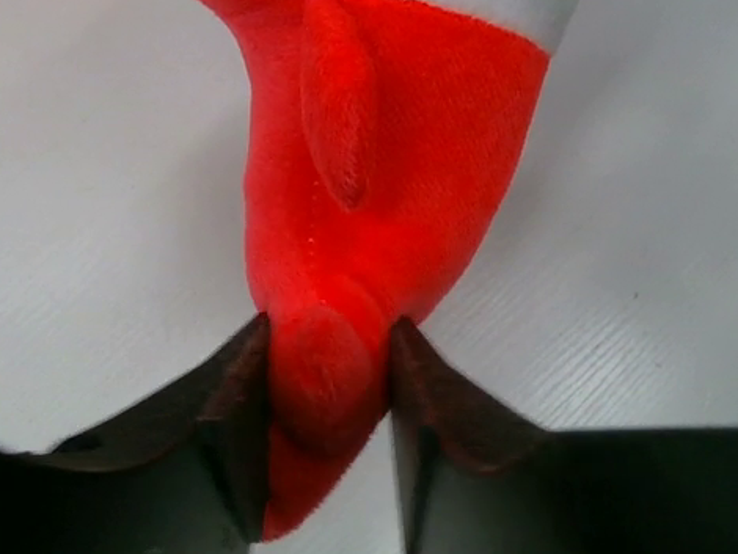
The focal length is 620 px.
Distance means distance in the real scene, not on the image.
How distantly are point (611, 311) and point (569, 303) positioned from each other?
0.76 inches

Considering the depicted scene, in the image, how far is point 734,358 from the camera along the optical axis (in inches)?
10.82

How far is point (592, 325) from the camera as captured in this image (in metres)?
0.276

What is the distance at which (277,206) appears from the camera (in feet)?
0.443

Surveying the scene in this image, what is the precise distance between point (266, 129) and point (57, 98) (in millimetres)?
205

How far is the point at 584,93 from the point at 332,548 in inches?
9.35

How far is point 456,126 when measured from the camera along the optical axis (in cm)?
13.1

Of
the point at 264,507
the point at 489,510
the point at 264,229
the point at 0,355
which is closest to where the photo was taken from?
the point at 489,510

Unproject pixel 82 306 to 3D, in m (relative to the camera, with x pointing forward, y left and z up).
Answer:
(0.271, 0.128, -0.013)

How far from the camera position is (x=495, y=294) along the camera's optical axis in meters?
0.277

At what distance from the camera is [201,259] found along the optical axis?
27.7 centimetres

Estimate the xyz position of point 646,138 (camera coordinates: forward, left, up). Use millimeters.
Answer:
(292, -132, 66)

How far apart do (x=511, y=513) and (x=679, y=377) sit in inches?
10.43

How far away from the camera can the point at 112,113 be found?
28.8 cm

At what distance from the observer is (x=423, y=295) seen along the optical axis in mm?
140

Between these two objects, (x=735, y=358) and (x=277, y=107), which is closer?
(x=277, y=107)

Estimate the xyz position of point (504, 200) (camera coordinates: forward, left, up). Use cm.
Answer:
(28.5, -6.3, 3.6)

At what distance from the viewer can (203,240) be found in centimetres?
27.8

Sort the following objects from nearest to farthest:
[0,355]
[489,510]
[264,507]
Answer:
[489,510], [264,507], [0,355]

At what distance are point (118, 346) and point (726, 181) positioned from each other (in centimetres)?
28.9

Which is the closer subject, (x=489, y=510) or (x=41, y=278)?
(x=489, y=510)

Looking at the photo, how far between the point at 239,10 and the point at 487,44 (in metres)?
0.053

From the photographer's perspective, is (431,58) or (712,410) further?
(712,410)
